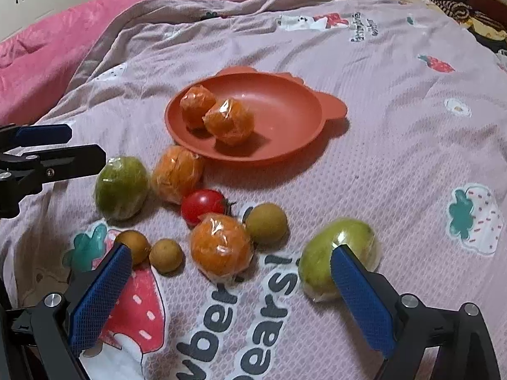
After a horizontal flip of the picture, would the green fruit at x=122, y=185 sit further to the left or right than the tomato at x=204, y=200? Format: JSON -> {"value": "right"}
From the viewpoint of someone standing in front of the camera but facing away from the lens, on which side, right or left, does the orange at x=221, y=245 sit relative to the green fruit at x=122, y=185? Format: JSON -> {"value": "right"}
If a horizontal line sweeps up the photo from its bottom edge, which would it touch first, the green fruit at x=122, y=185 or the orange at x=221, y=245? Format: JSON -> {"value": "the orange"}
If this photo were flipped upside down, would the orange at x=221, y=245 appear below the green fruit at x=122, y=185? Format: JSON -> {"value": "no"}
